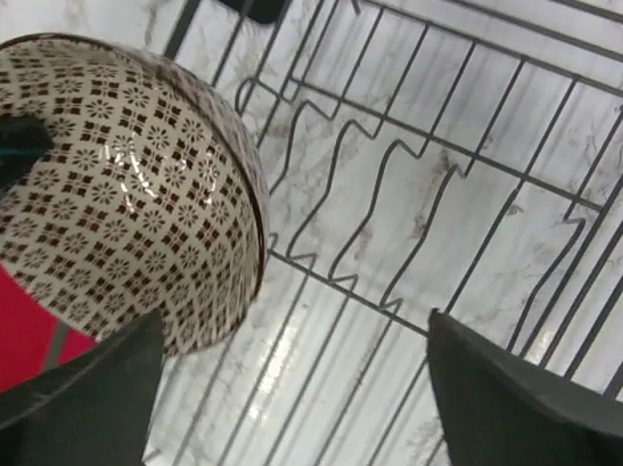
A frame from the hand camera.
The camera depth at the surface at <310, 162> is 0.36 metres.
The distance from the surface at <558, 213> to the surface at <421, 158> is 0.09 metres.
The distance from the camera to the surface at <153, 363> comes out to 0.13 metres.
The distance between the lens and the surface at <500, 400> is 0.09 metres.
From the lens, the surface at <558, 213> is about 0.31 metres away.
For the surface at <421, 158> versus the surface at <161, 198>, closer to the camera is the surface at <161, 198>.
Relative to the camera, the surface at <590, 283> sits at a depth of 0.31 metres.
